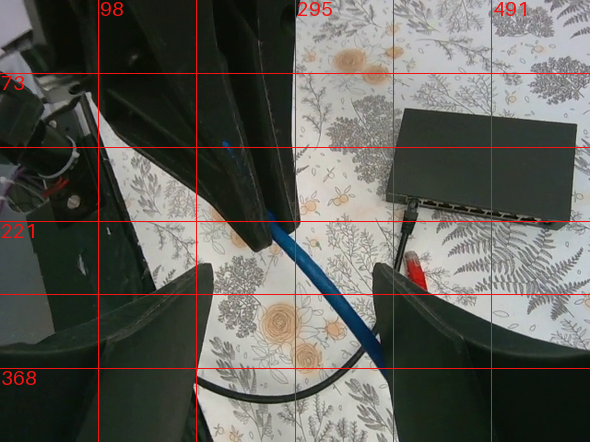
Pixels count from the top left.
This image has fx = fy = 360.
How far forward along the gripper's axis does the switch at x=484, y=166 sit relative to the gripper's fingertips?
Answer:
0.182 m
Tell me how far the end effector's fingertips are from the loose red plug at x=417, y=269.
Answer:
0.219 m
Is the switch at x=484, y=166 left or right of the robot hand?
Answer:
Right
